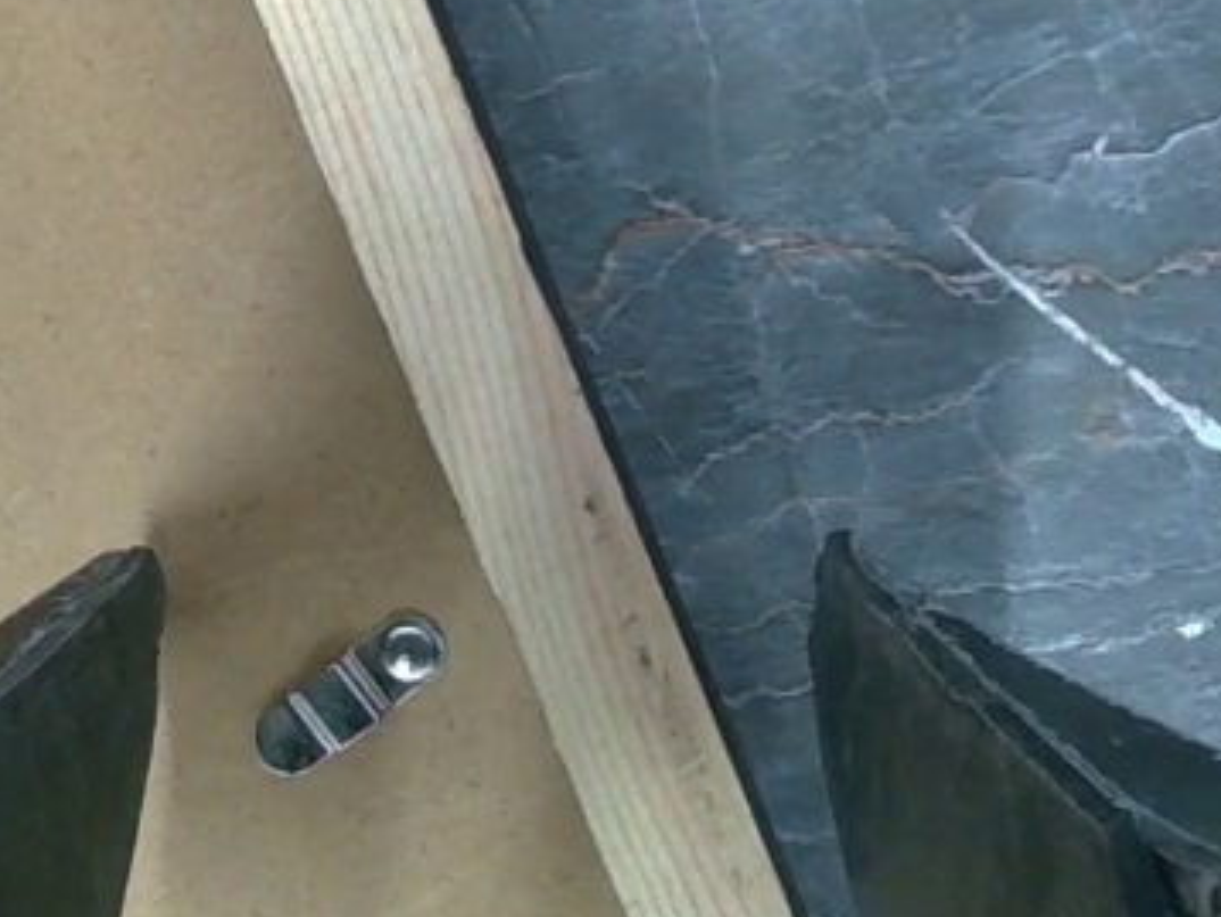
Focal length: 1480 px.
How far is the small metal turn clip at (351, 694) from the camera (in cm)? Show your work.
Physical size ≈ 2.4 cm
Endpoints: (261, 755), (443, 634)
Apparent size = √((443 − 261)² + (755 − 634)²) = 219 px
Depth = focal length × physical size / apparent size = 1480 × 2.4 / 219 = 16.2 cm
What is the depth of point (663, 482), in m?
0.16
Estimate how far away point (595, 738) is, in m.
0.16
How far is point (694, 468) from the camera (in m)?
0.16
